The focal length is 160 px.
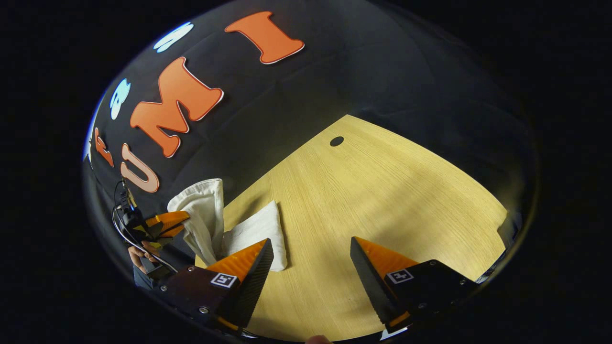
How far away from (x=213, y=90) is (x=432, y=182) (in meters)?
0.649

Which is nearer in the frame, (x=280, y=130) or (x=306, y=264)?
(x=306, y=264)

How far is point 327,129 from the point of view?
0.630 m

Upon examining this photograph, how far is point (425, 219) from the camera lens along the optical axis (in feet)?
0.692

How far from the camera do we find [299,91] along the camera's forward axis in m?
0.471

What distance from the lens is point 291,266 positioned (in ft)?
0.988

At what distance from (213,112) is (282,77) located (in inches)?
10.41

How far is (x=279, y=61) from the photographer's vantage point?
0.361 meters

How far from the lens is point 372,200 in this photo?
1.017 feet

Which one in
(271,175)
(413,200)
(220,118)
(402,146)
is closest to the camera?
(413,200)

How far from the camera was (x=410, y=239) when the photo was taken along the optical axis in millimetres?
206

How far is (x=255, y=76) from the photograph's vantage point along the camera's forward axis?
370 millimetres

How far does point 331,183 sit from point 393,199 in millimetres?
178

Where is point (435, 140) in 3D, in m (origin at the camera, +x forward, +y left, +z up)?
(0.564, -0.660, 0.207)

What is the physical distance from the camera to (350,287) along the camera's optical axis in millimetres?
201

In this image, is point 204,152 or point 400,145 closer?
point 400,145

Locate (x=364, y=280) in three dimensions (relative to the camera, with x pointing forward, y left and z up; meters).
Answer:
(0.090, -0.046, -0.096)

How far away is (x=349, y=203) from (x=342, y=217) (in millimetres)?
40

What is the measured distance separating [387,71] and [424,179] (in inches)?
20.37

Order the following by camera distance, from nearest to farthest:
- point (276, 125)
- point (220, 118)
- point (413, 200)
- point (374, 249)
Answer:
point (374, 249) < point (413, 200) < point (220, 118) < point (276, 125)

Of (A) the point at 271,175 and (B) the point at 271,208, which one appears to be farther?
(A) the point at 271,175

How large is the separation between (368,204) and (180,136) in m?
0.635

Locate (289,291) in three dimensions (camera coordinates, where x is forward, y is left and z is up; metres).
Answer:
(0.254, 0.041, -0.299)
